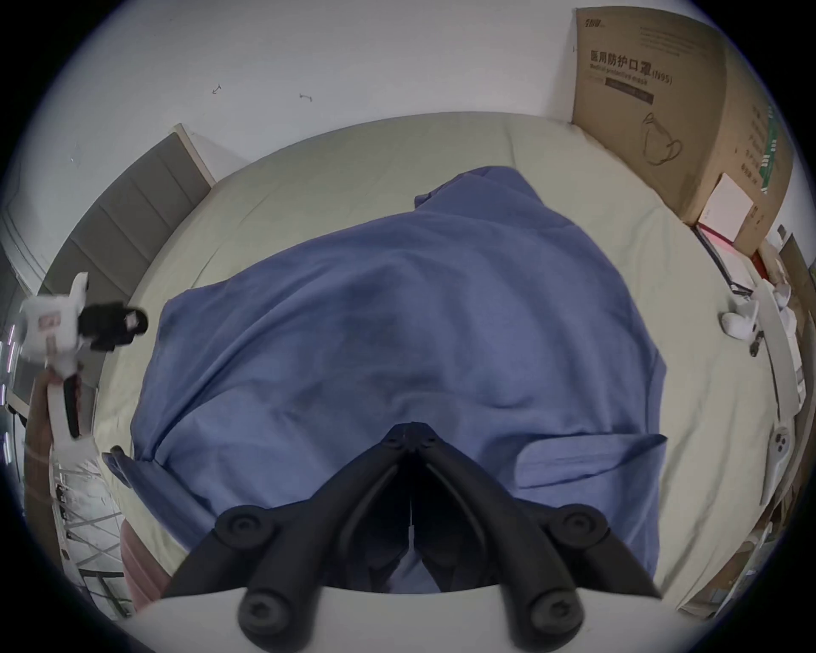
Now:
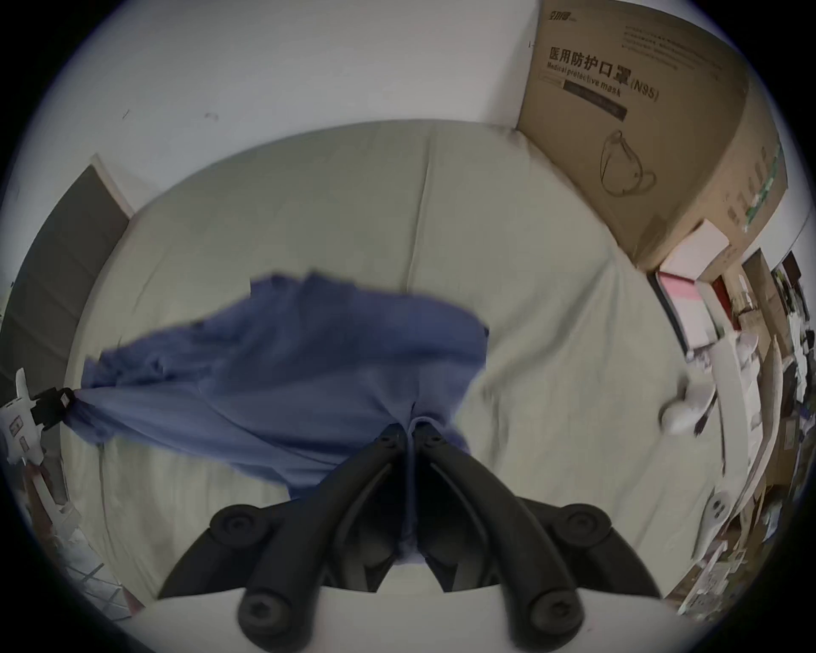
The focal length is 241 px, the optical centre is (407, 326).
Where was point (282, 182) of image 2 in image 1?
[388, 144]
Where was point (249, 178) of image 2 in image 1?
[352, 144]
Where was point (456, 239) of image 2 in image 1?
[542, 177]
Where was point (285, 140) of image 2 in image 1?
[375, 123]
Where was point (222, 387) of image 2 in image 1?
[358, 242]
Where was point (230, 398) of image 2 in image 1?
[368, 247]
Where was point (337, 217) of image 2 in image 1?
[447, 160]
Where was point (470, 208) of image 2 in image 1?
[548, 163]
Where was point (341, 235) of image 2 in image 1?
[454, 169]
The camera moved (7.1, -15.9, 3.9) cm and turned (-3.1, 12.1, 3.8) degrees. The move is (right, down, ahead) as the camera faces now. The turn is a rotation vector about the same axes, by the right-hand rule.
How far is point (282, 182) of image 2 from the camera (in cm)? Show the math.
Match in image 1: (388, 144)
Lens distortion: too large to triangulate
Estimated depth ≈ 35.9 cm
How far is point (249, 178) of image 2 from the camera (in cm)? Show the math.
Match in image 1: (352, 144)
Lens distortion: too large to triangulate
Estimated depth ≈ 38.3 cm
